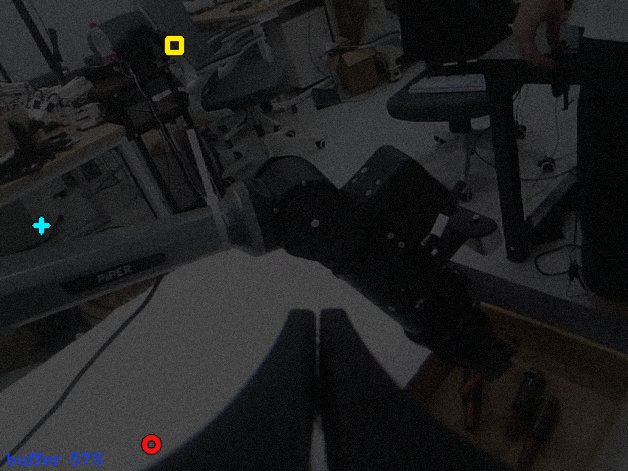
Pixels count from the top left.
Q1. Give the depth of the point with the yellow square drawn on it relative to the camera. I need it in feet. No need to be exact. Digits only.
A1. 7

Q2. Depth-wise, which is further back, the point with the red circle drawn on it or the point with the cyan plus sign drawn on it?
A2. point with the cyan plus sign drawn on it

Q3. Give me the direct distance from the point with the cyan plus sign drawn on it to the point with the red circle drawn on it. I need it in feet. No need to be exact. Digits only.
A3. 8

